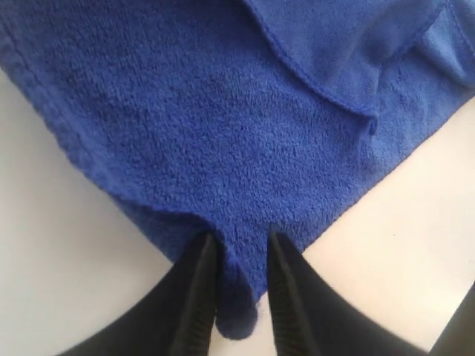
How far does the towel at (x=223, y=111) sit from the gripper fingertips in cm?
Measured at the fingertips, my distance to the towel at (x=223, y=111) is 5.5 cm.

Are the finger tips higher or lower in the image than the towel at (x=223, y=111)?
The finger tips are lower in the image.

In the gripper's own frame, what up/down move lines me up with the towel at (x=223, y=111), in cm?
The up/down offset of the towel at (x=223, y=111) from the tool axis, in the end effector's frame, is 4.1 cm up.

